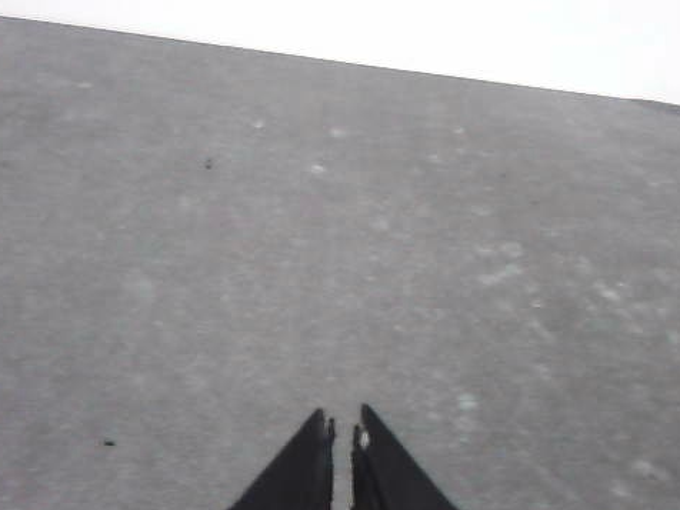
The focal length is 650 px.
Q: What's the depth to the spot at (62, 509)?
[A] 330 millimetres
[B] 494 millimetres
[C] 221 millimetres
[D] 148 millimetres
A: C
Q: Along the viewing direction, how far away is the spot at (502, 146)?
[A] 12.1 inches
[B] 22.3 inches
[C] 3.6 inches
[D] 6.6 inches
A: B
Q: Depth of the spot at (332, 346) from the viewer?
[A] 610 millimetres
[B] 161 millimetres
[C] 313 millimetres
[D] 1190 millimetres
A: C
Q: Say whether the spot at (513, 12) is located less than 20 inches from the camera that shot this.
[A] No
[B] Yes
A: A
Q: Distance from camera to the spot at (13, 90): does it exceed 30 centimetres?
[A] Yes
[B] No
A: A
